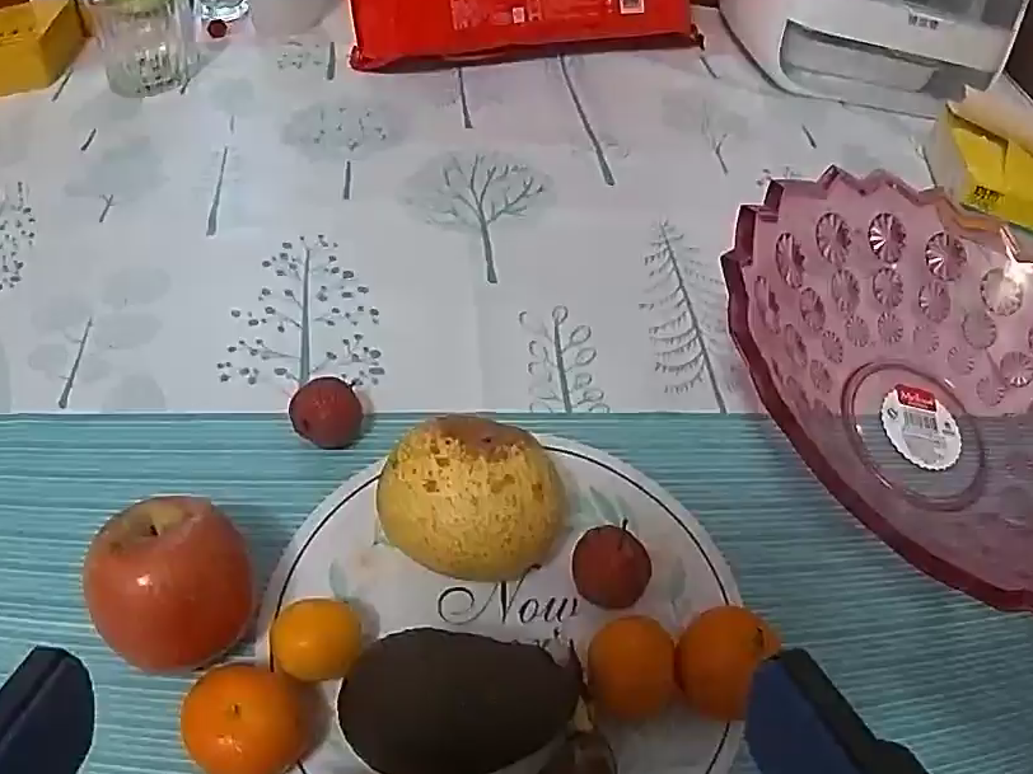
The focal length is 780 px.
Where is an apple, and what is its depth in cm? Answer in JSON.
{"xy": [163, 570], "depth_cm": 26.7}
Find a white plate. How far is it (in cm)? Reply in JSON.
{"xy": [672, 759], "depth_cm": 27.4}
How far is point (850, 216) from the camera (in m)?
0.382
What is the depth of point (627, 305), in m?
0.409
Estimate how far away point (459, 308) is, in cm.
40.7
